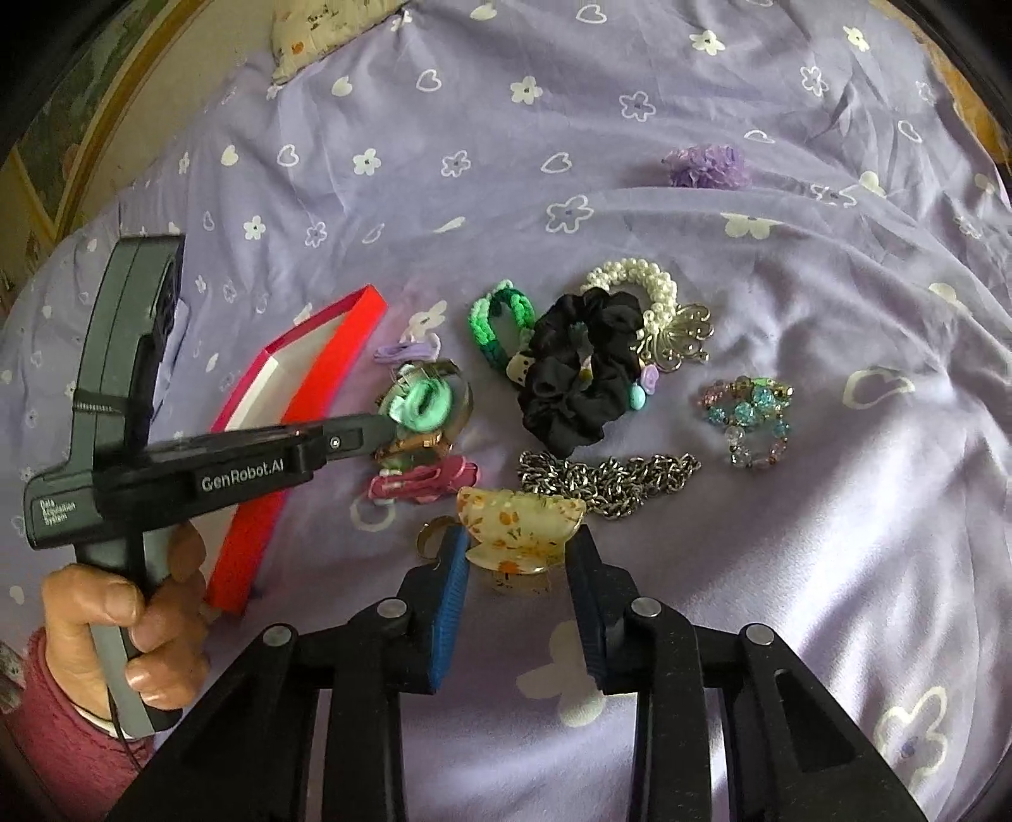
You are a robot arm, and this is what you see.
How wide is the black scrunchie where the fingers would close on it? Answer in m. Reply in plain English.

About 0.043m, judging by the image.

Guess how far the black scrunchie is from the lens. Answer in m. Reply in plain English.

It's about 0.159m away.

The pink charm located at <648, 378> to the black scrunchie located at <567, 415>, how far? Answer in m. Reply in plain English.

Just about 0.041m.

